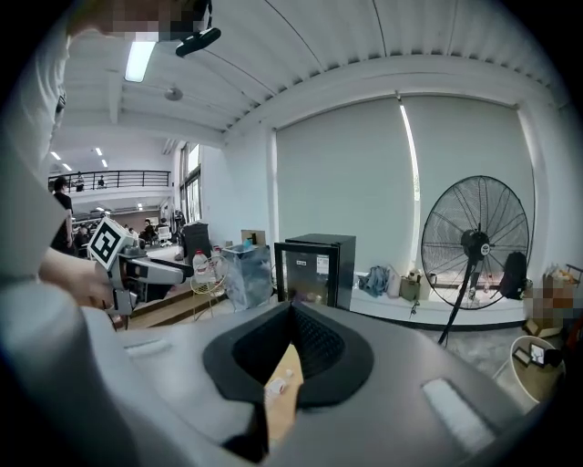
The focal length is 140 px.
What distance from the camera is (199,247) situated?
7.975 ft

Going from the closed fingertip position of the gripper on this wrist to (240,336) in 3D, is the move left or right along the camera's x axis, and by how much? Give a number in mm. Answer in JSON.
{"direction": "left", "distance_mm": 19}

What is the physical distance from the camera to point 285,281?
0.862 meters

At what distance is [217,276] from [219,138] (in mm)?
2489

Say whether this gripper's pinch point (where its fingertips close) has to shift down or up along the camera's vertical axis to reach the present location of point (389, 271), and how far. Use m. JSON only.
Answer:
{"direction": "down", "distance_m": 0.336}

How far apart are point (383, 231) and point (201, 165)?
13.292 ft

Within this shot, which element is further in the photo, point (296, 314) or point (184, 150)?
point (184, 150)

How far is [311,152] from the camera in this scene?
5.197 feet

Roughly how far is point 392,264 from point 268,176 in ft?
6.245

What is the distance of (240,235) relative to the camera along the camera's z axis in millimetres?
2347

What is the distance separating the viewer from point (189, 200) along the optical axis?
4.534 meters

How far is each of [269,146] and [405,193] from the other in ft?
6.026

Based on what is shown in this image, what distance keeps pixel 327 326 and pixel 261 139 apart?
2292 millimetres

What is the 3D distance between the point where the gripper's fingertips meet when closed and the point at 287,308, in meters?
0.011

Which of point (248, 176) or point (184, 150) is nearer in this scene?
point (248, 176)

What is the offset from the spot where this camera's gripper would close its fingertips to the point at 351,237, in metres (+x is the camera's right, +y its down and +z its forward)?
(0.411, -0.034, 0.762)

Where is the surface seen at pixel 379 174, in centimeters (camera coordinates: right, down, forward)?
(92.9, -62.5, 122.5)

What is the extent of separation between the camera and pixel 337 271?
67.4cm

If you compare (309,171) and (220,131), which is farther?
(220,131)

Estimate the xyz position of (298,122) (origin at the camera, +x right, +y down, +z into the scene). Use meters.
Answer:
(0.115, -1.553, 1.606)

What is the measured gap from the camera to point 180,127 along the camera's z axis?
152.2cm

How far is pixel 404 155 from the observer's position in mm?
1038

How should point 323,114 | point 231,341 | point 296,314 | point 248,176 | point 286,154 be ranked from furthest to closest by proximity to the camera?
point 248,176 → point 286,154 → point 323,114 → point 296,314 → point 231,341

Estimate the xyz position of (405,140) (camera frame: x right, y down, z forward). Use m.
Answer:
(1.175, -0.953, 0.994)

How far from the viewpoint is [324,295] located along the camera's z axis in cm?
73.5

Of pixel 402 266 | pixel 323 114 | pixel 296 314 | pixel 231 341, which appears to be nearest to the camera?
pixel 231 341

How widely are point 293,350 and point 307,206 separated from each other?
1513 mm
